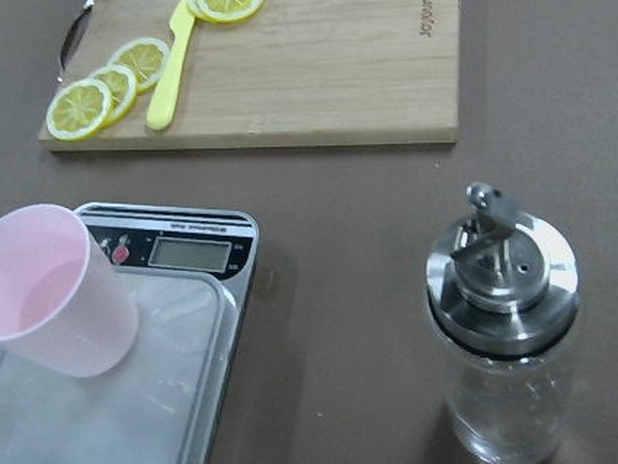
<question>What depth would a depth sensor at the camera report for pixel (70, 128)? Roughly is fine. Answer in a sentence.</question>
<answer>The distance from the camera to pixel (70, 128) is 519 mm.</answer>
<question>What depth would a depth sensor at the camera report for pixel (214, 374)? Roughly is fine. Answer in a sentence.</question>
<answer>The distance from the camera to pixel (214, 374) is 389 mm.</answer>
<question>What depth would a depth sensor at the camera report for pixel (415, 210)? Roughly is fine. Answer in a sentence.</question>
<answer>The distance from the camera to pixel (415, 210) is 443 mm.</answer>
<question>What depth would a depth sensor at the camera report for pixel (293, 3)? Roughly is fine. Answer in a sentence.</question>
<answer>The distance from the camera to pixel (293, 3) is 539 mm.</answer>
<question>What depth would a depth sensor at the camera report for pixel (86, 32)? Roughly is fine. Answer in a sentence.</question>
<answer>The distance from the camera to pixel (86, 32) is 581 mm.</answer>
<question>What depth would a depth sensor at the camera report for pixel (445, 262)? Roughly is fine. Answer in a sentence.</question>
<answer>The distance from the camera to pixel (445, 262) is 241 mm.</answer>
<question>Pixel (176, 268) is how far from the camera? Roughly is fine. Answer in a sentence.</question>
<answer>The distance from the camera to pixel (176, 268) is 437 mm.</answer>
